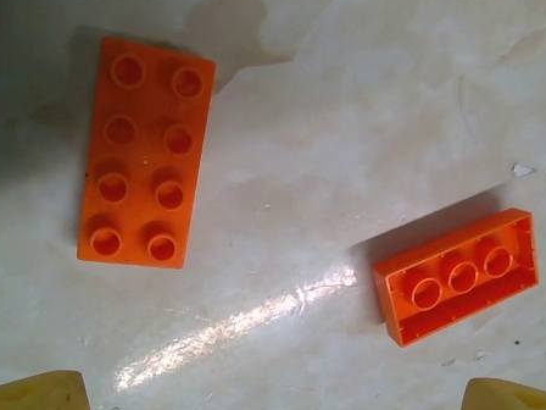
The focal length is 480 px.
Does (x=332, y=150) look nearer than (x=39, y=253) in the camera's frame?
No

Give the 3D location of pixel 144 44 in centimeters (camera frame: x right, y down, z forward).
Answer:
(-3.8, -4.7, 14.2)

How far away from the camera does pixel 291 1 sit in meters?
0.15

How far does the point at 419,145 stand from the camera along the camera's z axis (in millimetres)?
175

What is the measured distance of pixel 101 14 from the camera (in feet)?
0.45

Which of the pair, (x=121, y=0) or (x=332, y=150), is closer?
(x=121, y=0)

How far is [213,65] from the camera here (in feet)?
0.46

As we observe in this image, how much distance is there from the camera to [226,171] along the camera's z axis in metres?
0.16

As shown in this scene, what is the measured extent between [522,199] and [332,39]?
10.4cm

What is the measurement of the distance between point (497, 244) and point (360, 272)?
54 mm

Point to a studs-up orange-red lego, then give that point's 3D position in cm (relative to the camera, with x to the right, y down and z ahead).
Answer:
(144, 153), at (-3.7, -1.5, 13.8)

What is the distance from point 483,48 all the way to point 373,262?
0.286ft

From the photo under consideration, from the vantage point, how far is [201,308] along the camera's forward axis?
16.5 cm

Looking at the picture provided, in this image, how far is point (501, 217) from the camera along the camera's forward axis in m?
0.18

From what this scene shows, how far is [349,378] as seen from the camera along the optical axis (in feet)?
0.62

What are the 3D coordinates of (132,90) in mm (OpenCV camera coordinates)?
(-39, -32, 134)

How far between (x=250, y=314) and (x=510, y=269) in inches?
4.19

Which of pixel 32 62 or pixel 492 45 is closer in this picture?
pixel 32 62
